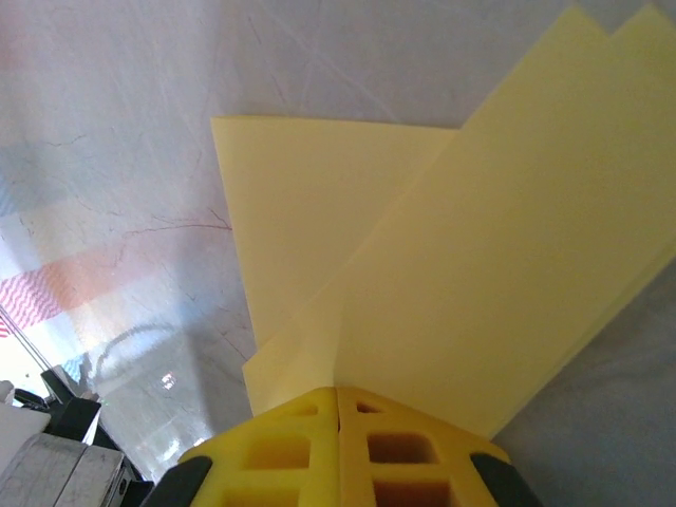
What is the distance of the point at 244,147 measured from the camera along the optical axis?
82mm

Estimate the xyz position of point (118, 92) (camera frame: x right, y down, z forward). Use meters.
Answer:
(-0.056, -0.042, 0.106)

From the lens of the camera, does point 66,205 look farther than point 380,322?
Yes

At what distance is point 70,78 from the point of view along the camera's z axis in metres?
0.122

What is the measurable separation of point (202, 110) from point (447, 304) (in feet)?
0.206

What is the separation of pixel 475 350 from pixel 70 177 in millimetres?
160

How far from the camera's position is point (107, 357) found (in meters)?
0.237

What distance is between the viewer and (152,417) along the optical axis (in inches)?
8.77

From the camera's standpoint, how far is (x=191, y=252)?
115 mm

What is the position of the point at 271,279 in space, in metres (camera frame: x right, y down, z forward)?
(-0.014, 0.005, 0.093)

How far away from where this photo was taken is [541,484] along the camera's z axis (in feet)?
0.220

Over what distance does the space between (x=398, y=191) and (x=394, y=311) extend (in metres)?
0.022

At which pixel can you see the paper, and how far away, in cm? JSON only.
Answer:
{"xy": [475, 263], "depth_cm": 5.8}

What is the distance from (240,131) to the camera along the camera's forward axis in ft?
0.264

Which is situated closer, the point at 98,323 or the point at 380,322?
the point at 380,322

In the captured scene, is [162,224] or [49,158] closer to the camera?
[162,224]

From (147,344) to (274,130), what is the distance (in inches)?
5.42

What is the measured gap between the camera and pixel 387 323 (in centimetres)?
7.4
